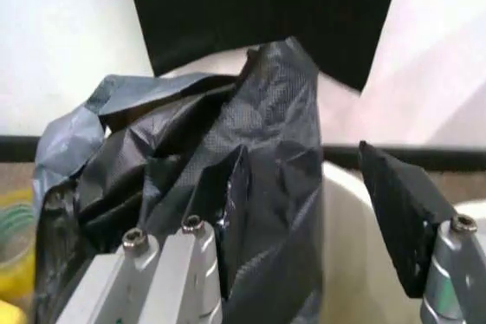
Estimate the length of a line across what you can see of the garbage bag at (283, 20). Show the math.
Real size ~ 27.7 cm
Edge pixels: (139, 20), (384, 20)
Size in pixels = 384 - 139 = 245 px
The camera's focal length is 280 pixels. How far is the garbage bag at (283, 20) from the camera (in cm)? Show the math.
Depth = focal length * real size / size in pixels = 280 * 27.7 / 245 = 31.7 cm
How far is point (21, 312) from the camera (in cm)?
39.1
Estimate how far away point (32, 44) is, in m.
0.398
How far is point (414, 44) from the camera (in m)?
0.411
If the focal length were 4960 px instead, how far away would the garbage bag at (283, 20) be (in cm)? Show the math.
Depth = focal length * real size / size in pixels = 4960 * 27.7 / 245 = 560.8 cm
